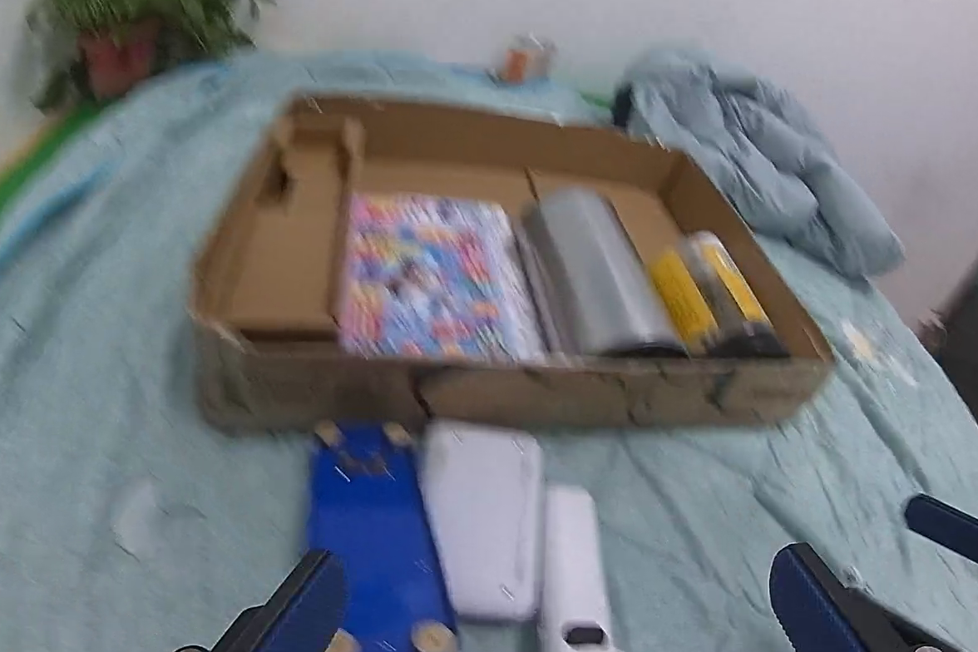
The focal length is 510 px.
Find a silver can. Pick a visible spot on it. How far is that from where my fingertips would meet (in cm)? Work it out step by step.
Where the fingertips would meet: pixel (556, 532), depth ≈ 13.1 cm
Silver can: pixel (600, 271), depth ≈ 33.1 cm
Forward = object depth - fingertip depth = 33.1 - 13.1 = 20.0 cm
Right of the fingertips ≈ 2.8 cm
Down from the fingertips ≈ -11.9 cm
Straight-line distance = sqrt(forward^2 + right^2 + down^2) = sqrt(20.0^2 + 2.8^2 + (-11.9)^2) = 23.4 cm
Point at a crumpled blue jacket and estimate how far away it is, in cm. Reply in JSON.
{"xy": [773, 170], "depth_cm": 63.2}
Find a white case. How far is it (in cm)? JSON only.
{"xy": [485, 521], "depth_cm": 26.2}
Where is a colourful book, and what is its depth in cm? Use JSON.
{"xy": [433, 274], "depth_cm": 34.5}
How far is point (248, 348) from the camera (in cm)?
22.1
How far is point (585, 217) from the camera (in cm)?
36.2
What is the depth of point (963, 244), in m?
1.709
